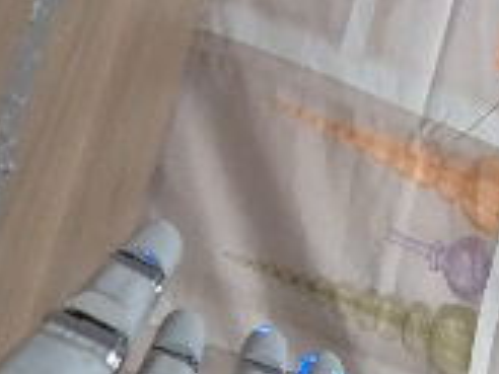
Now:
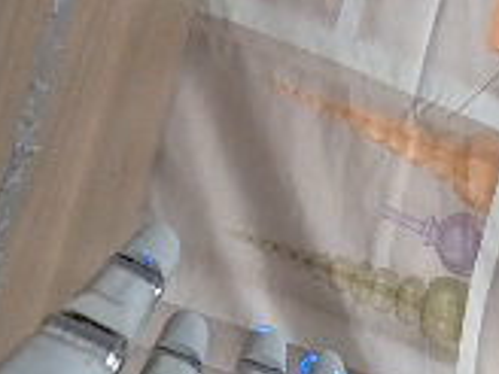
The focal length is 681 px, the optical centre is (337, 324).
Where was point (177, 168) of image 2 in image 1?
[176, 190]
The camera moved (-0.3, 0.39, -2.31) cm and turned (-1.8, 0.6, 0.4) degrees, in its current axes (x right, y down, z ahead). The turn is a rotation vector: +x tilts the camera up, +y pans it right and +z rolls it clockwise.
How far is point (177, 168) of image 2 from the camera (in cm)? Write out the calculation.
Match in image 1: (176, 190)
Lens distortion: small, but non-square pixels can throw off triangulation
Depth ≈ 51.8 cm
